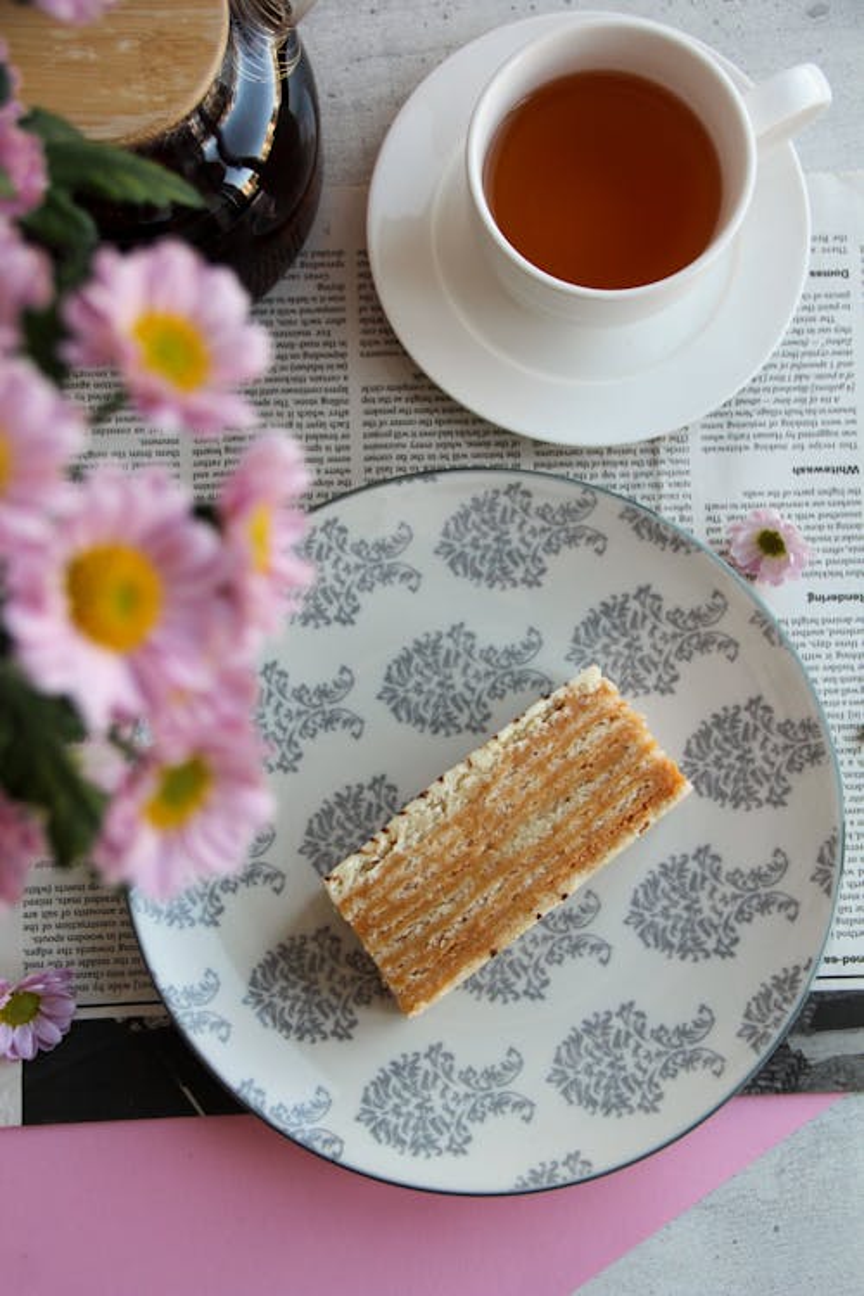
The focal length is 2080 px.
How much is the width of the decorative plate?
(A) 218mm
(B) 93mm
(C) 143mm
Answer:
(A) 218mm
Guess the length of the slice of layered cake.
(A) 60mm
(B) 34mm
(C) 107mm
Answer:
(C) 107mm
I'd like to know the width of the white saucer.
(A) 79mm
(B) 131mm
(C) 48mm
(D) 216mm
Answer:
(B) 131mm
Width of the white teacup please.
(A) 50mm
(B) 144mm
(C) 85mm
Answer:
(C) 85mm
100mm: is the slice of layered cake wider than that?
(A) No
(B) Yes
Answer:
(A) No
